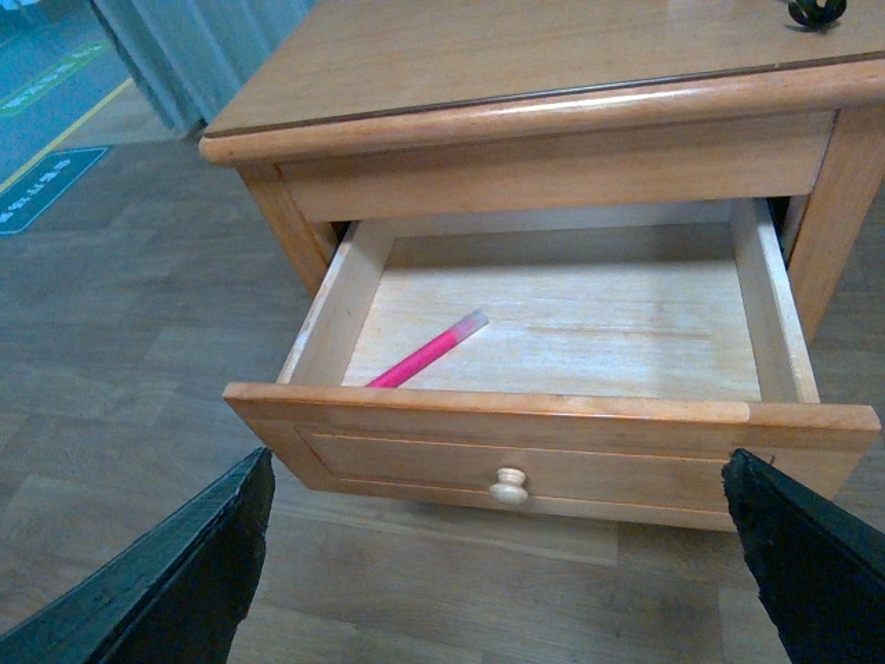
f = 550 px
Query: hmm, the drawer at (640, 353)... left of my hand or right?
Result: Right.
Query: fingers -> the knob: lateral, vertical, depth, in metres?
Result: You'd move 0.031m right, 0.182m down and 0.171m forward.
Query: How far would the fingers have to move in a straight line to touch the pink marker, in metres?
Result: It measures 0.366m.
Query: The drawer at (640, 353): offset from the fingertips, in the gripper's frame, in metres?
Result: The gripper should go 0.144m right, 0.153m down and 0.288m forward.
